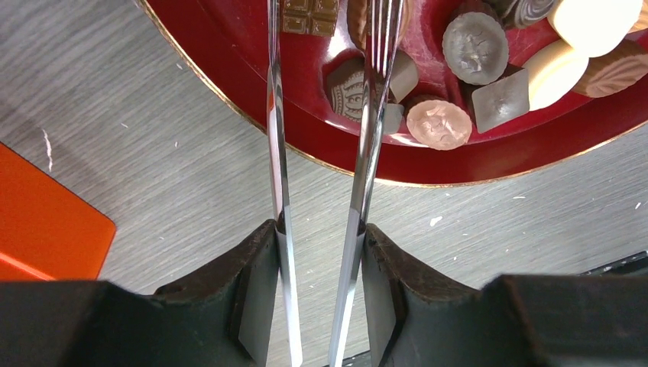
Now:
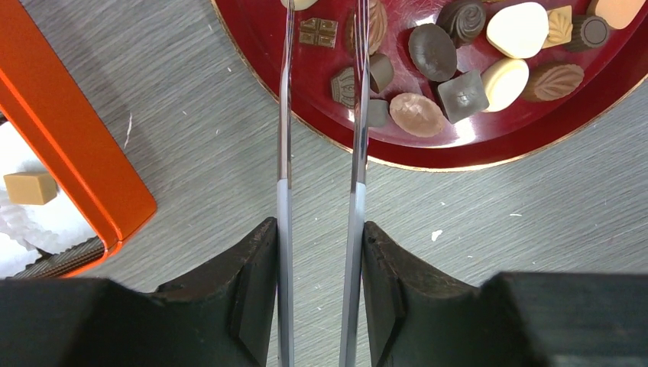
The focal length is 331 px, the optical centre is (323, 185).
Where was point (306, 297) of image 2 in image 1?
[300, 281]
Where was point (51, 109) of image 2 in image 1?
out of view
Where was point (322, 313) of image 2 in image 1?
[315, 289]
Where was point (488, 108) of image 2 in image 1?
[527, 111]
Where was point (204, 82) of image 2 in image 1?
[144, 85]
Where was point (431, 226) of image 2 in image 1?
[431, 214]
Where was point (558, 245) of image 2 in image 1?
[551, 217]
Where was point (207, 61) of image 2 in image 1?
[142, 56]
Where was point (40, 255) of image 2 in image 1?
out of view
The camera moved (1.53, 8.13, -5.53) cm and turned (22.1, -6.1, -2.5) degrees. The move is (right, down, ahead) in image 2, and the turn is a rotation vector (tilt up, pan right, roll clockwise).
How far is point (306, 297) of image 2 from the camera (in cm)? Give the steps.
Same point in image 1: (300, 281)
Lens distortion: small
Corrected for the turn = (300, 281) rotated by (-22.1, 6.1, 2.5) degrees = (326, 445)
Disparity in y = 445 - 297 = 148 px
Pixels from centre = 445 - 185 = 260 px
Depth = (focal length × move down - pixels from centre × move ahead) / disparity = (331 × 8.13 - 260 × (-5.53)) / 148 = (2691.03 - (-1437.8)) / 148 = 4128.83 / 148 = 27.9 cm
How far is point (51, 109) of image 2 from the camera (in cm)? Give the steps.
Same point in image 1: out of view, so can't triangulate
Depth ≈ 18.6 cm
